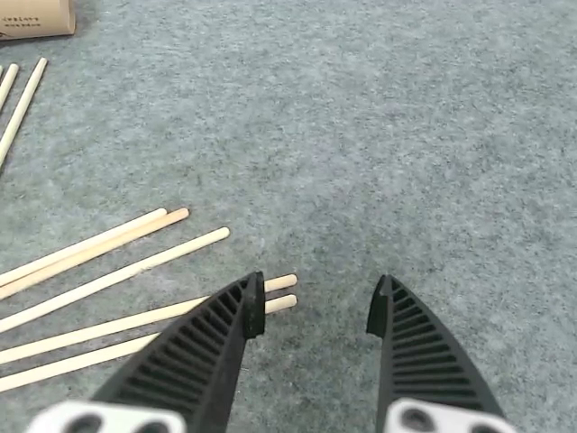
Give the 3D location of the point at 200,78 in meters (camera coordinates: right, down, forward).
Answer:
(-0.056, -0.090, 0.273)

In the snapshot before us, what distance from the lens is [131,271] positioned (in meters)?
0.195

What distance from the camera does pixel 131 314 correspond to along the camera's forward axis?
18.5 cm

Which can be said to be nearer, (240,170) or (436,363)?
(436,363)

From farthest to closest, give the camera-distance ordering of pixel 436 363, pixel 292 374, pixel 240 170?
pixel 240 170 > pixel 292 374 > pixel 436 363

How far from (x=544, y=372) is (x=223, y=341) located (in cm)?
14.5

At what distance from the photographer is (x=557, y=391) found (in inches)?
6.56

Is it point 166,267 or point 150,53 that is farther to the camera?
point 150,53

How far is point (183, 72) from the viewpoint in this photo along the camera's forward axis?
276 millimetres

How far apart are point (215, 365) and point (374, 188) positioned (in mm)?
152

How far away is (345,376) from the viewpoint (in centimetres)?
17.2

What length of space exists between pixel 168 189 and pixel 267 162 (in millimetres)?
57

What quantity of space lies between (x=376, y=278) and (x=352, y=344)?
3.4cm

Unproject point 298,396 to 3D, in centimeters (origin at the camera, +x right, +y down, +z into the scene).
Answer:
(0.5, 7.5, 16.7)

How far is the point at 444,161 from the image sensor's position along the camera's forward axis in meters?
0.234

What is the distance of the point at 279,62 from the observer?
28.3 centimetres

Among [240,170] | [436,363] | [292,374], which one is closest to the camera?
[436,363]

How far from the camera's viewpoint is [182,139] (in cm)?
24.3

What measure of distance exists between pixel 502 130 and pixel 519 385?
147 mm

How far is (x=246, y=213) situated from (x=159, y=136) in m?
0.077

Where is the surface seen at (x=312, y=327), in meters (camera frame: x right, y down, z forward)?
(0.012, 0.051, 0.182)

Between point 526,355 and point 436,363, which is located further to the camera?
point 526,355

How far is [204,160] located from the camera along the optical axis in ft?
0.770
